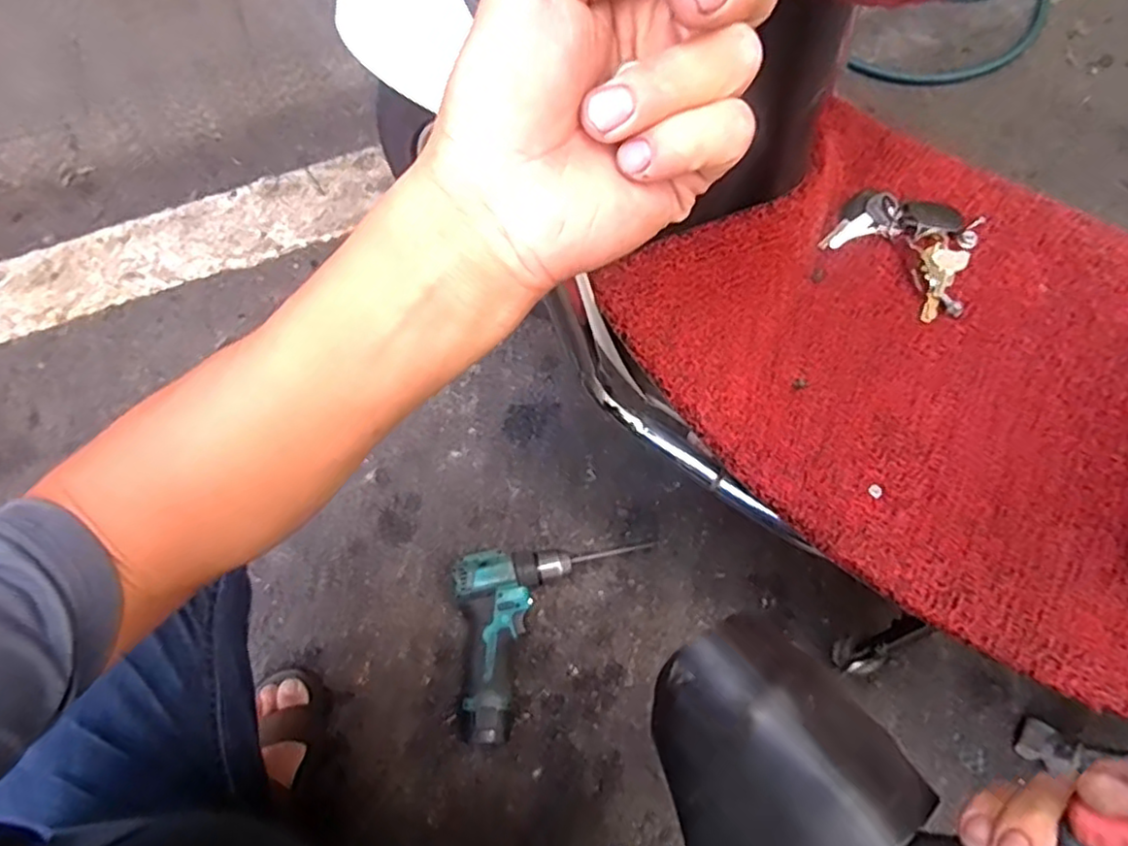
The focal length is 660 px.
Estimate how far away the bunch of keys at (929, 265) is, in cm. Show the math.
Edges: (819, 248), (955, 299)
Actual size: about 13.4 cm
Size in pixels = sqrt((955 - 819)^2 + (299 - 248)^2) = 145 px
Depth = focal length * actual size / size in pixels = 660 * 13.4 / 145 = 61.0 cm
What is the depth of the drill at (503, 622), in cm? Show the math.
Edges: (653, 542), (466, 741)
Actual size: about 31.2 cm
Size in pixels = sqrt((653 - 466)^2 + (741 - 542)^2) = 273 px
Depth = focal length * actual size / size in pixels = 660 * 31.2 / 273 = 75.4 cm
